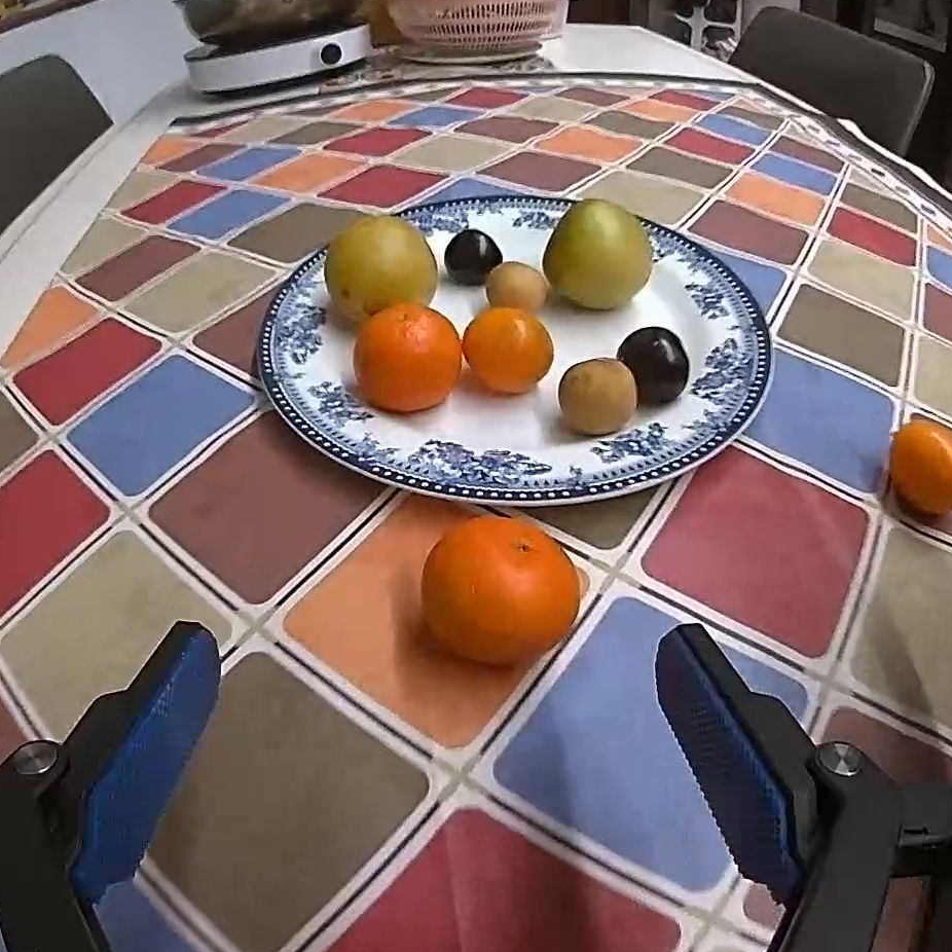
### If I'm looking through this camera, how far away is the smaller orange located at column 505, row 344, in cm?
22.3 cm

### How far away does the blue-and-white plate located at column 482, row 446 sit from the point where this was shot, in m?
0.213 m

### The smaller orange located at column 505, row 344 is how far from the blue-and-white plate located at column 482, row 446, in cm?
3.9 cm

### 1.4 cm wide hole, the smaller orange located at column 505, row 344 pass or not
no

